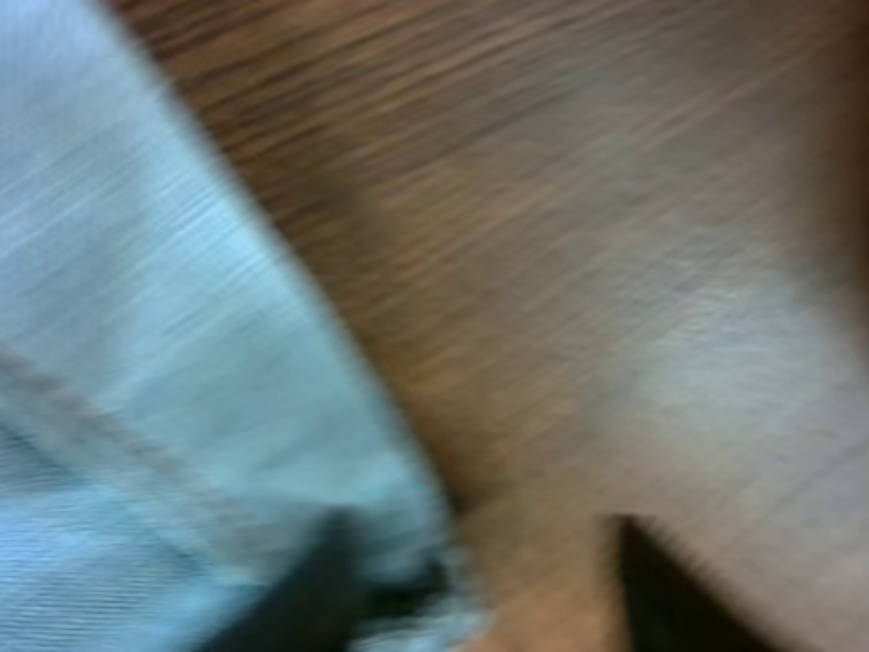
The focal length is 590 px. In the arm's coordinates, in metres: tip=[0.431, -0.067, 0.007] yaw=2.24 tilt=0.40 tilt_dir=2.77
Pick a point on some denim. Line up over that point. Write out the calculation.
Denim: pixel (154, 390)
Going straight down, the gripper lands at: (471, 498)
Error right in the picture ≈ -0.047 m
Error up in the picture ≈ 0.027 m
Picture right, in the arm's axes = (cos(yaw), sin(yaw)) = (cos(2.24), sin(2.24)) = (-0.620, 0.784)
Picture up, in the arm's axes = (-sin(yaw), cos(yaw)) = (-0.784, -0.620)
Move = error right × picture right + error up × picture up = -0.047 × (-0.620, 0.784) + 0.027 × (-0.784, -0.620) = (0.008, -0.054) m
New position = tip + move = (0.431, -0.067) + (0.008, -0.054) = (0.439, -0.121) m
Distance to move = √(0.008² + (-0.054)²) = 0.055 m
Lined up to begin with (within 0.02 m)? 0.055 ≥ 0.02, so no
